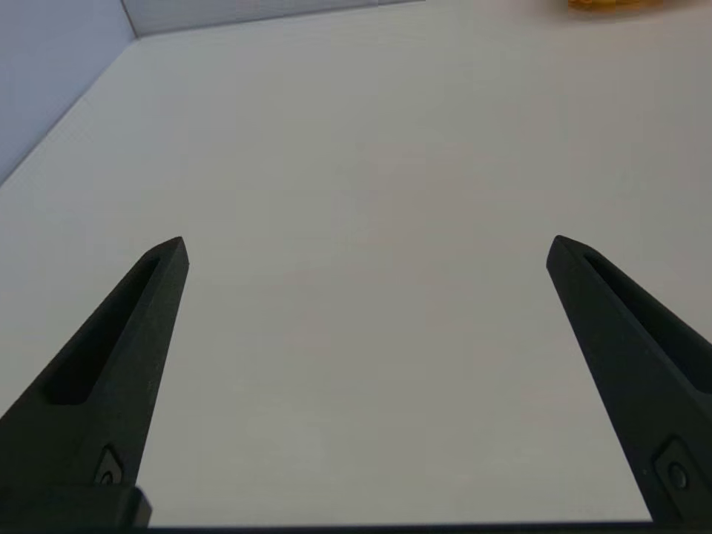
Operator: Out of the point at (558, 203) and the point at (42, 408), which one is the farther away? Return JSON.
Robot: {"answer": "point at (558, 203)"}
Operator: Distance between the point at (429, 94) and the point at (95, 164) please
[centimeters] Return JSON.
Robot: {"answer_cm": 28.7}
Operator: For this image, determine the depth of the point at (95, 164). [centimeters] Return JSON.
Robot: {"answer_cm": 39.2}
